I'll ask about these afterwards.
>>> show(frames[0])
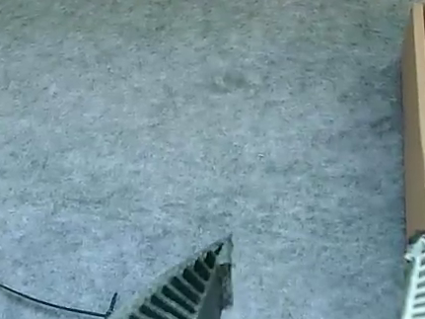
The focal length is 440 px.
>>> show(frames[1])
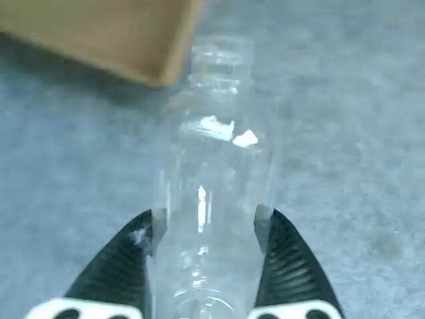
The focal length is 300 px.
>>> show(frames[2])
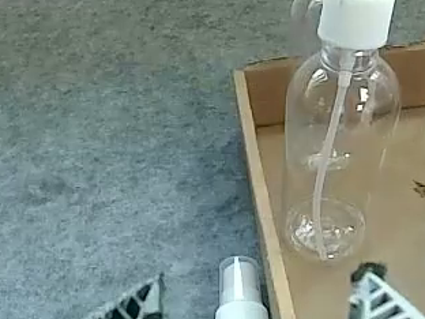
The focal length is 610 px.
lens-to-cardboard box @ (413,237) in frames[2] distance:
284 millimetres
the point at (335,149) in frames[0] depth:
249 millimetres
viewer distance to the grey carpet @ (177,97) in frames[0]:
286 millimetres
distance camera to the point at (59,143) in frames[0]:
280 millimetres
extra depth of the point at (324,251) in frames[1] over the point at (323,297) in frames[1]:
166 millimetres
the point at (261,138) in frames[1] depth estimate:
214 millimetres
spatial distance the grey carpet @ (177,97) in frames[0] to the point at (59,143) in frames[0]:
77 millimetres
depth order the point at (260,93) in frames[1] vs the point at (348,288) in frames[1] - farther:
the point at (348,288) in frames[1]
